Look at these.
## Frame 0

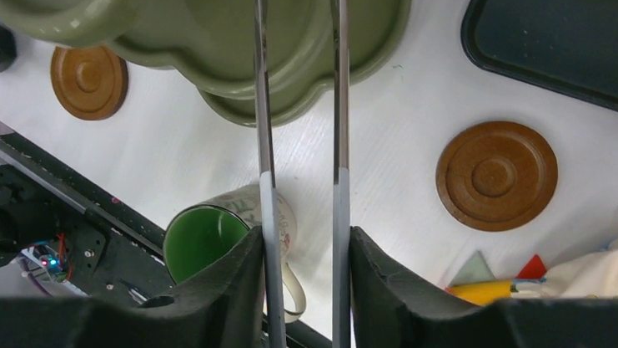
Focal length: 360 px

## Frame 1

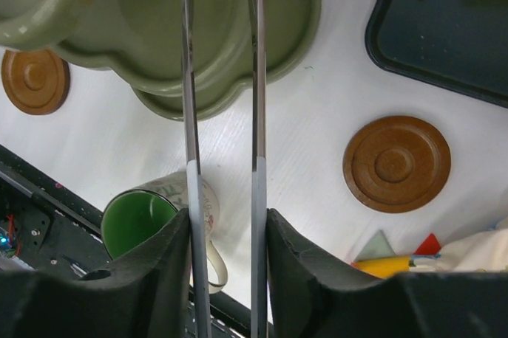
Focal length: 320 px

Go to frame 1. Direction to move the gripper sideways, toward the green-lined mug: left.
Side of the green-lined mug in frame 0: left.
